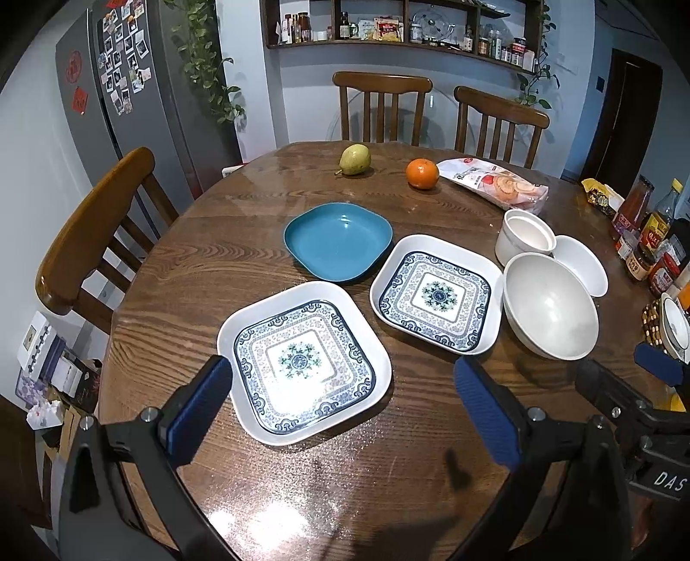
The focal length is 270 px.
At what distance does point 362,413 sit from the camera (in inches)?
8.55

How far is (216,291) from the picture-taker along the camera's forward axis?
308 mm

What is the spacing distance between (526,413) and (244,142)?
1557 mm

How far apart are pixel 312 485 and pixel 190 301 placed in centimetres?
25.8

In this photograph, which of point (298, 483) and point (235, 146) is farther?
point (235, 146)

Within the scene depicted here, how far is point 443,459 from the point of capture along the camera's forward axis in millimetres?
183

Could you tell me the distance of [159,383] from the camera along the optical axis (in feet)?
0.737

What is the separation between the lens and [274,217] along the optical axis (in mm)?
402

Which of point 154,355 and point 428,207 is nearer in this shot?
point 154,355

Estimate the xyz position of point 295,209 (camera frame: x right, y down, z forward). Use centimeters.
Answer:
(-8.3, -11.7, 41.2)

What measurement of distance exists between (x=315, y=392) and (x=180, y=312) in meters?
0.201

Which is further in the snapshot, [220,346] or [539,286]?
[539,286]

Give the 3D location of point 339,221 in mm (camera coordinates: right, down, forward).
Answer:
(-11, -88, 375)

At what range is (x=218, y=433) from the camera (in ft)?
0.651

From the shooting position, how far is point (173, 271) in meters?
0.334

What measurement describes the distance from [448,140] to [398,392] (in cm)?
144.8

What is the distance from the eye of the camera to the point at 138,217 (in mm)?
1072

